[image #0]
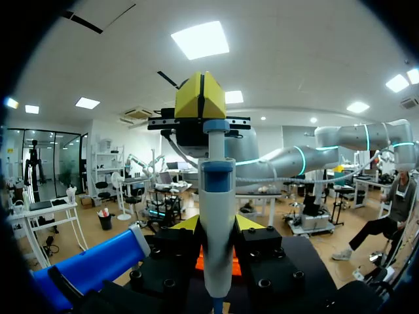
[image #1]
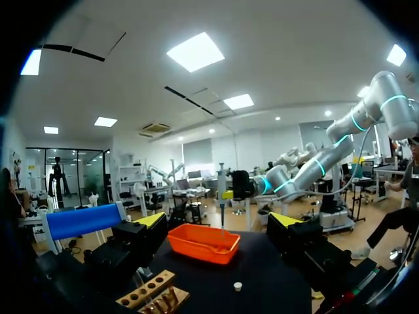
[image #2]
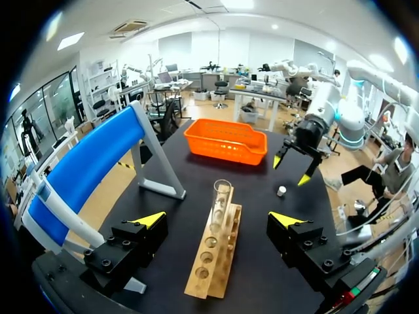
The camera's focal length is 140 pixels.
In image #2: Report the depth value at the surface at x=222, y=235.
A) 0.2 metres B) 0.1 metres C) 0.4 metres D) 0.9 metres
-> A
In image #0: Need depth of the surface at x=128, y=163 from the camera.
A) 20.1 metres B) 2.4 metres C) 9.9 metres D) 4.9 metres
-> B
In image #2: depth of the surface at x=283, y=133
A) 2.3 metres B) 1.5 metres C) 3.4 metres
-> A
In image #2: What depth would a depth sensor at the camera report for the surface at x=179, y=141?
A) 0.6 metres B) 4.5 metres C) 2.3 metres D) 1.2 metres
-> A
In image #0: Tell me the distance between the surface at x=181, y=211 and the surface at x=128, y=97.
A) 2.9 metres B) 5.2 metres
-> A
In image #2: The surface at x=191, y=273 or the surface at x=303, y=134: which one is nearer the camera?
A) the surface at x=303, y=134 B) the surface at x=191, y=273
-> B
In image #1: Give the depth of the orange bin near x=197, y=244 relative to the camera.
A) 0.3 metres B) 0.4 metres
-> B
